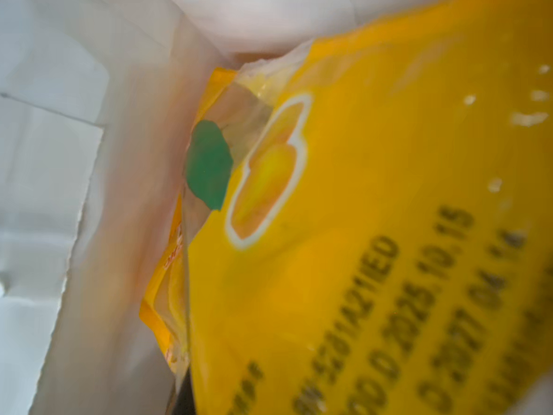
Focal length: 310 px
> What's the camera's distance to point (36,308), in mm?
103 millimeters
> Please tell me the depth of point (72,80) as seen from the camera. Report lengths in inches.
3.4 inches
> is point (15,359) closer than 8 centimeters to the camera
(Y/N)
N
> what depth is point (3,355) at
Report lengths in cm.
9.8 centimeters
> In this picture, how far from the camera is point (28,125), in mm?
83 millimeters
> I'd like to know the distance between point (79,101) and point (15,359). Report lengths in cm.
8.8 centimeters
